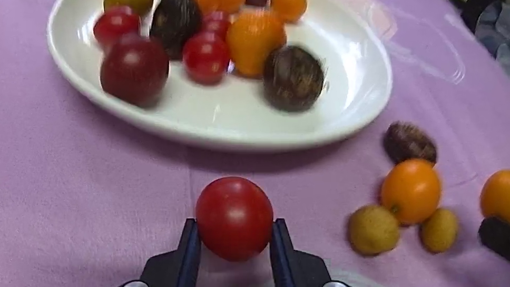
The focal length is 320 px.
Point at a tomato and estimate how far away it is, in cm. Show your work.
Pixel: (234, 217)
Endpoints: (234, 177), (234, 261)
Apparent span = 261 - 177 = 84 px
Real span ~ 3.2 cm
Distance from the camera = focal length * real span / apparent span = 320 * 3.2 / 84 = 12.2 cm
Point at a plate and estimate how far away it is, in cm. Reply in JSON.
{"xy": [365, 98], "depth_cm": 20.9}
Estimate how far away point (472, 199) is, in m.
0.204
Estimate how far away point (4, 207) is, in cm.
13.2
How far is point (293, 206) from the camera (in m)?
0.170
